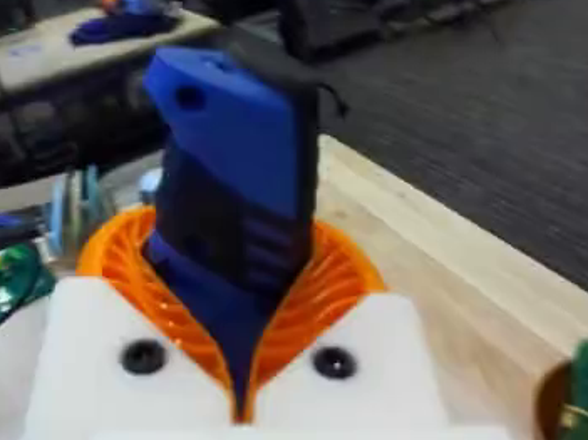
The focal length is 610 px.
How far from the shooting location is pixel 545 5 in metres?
4.464

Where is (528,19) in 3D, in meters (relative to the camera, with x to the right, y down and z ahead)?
(1.573, -1.364, 4.283)

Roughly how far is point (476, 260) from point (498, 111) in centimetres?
262.0

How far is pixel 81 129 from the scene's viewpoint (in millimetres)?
2781

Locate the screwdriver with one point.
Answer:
[226,193]

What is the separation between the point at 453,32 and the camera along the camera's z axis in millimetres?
4285

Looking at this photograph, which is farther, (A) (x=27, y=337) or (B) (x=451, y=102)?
(B) (x=451, y=102)

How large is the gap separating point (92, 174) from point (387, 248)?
16.61 inches

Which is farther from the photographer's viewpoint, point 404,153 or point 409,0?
point 409,0

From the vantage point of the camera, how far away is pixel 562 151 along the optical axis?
2.770m

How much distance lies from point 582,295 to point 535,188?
78.30 inches

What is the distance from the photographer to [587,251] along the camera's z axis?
86.39 inches

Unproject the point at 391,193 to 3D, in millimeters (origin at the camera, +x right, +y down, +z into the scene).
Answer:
(140, -40, 916)

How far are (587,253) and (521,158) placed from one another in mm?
689

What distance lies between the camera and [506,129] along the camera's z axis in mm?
3001

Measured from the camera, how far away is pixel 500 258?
2.487 feet

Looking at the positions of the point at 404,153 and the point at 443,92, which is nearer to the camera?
the point at 404,153

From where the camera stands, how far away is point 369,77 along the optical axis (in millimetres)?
3809
